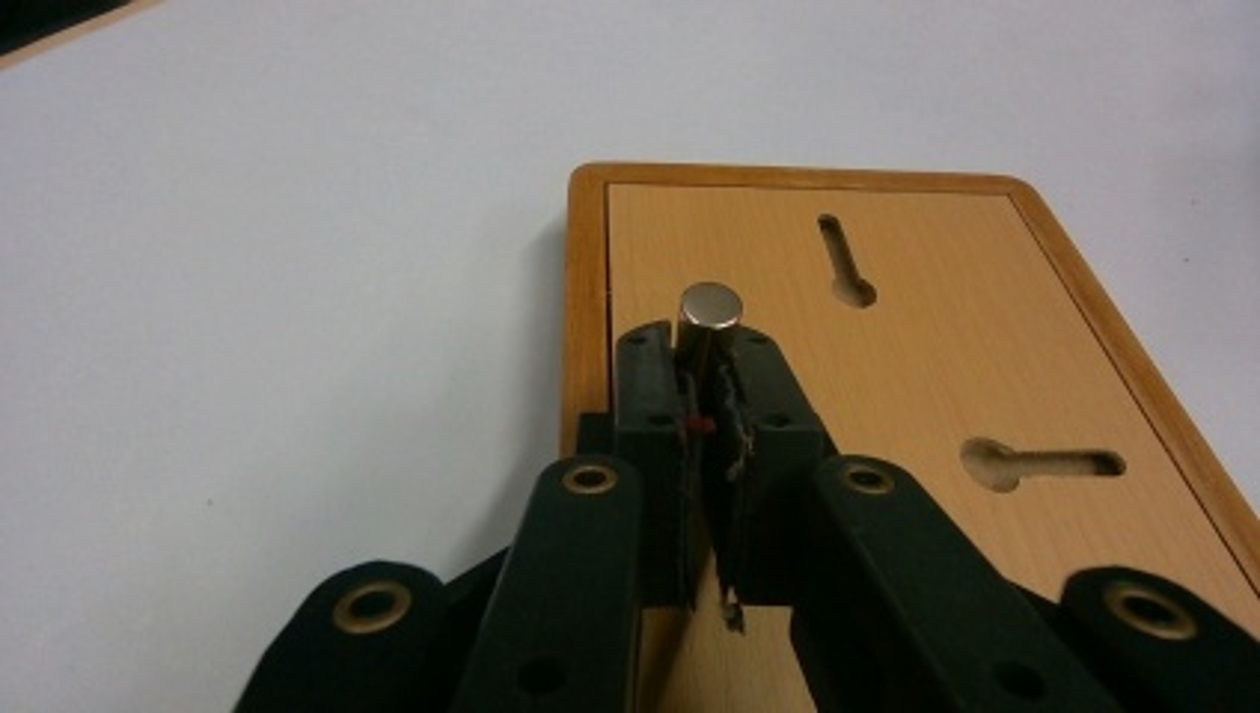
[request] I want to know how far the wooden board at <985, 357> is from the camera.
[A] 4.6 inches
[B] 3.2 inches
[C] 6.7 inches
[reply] A
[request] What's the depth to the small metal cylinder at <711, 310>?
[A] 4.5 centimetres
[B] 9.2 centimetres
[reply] B
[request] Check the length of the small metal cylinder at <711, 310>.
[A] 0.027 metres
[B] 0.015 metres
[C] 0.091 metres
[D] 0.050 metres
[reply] B
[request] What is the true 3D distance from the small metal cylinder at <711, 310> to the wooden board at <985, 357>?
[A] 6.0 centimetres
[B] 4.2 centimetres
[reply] A
